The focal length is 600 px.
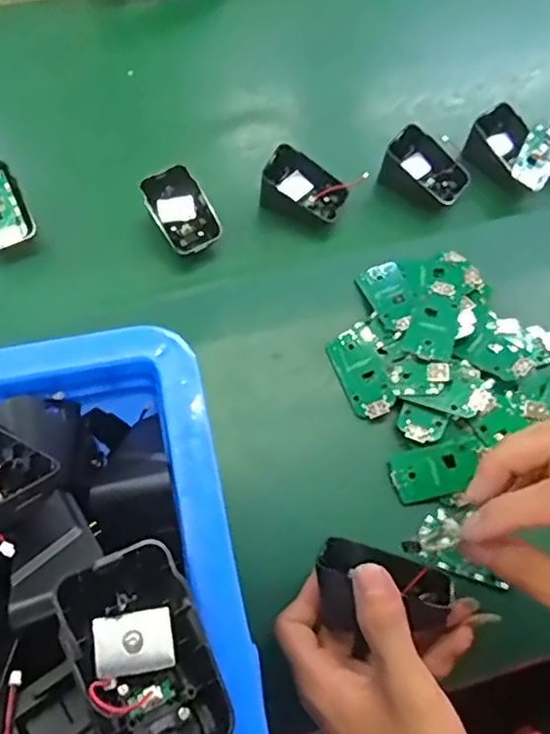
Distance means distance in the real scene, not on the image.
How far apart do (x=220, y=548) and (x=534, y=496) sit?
144mm

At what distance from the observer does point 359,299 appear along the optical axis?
465 millimetres

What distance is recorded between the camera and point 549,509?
28.0 centimetres

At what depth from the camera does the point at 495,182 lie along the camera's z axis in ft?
1.746

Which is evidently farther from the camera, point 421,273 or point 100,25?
point 100,25

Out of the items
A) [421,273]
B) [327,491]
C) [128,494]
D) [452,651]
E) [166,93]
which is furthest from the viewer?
[166,93]

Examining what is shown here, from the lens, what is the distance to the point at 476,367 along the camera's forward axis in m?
0.426

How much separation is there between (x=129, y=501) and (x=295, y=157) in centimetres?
33.0

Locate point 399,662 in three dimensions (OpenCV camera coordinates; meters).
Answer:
(0.056, 0.136, 0.291)

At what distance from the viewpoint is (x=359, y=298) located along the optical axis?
465 mm

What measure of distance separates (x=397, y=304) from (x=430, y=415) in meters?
0.085

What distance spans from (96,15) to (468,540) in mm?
652

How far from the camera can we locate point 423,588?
0.342 meters

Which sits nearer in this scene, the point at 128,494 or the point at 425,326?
the point at 128,494

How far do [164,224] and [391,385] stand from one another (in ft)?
0.699

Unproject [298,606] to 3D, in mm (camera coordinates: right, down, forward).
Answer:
(12, 133, 343)

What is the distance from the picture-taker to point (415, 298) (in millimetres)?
450

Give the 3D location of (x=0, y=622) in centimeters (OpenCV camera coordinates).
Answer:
(-10.5, 9.7, 22.2)

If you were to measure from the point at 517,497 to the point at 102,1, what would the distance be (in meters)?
0.650

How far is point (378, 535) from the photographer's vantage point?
400mm

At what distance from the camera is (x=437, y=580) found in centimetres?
34.6

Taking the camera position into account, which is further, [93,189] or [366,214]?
[93,189]

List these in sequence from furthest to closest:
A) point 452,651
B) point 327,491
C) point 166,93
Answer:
point 166,93, point 327,491, point 452,651
